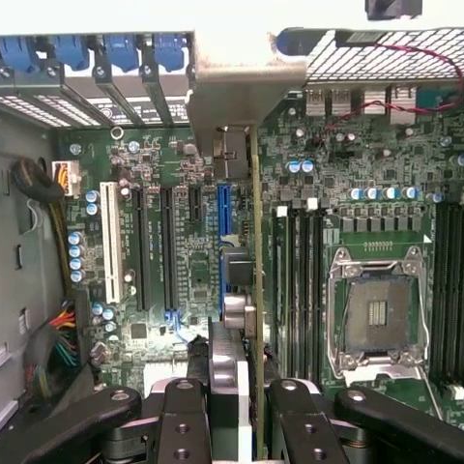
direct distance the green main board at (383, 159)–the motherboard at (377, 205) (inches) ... 1.3
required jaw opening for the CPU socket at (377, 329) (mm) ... 76
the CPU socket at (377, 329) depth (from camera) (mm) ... 290
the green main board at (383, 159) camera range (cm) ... 27.6
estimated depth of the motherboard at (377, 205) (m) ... 0.281
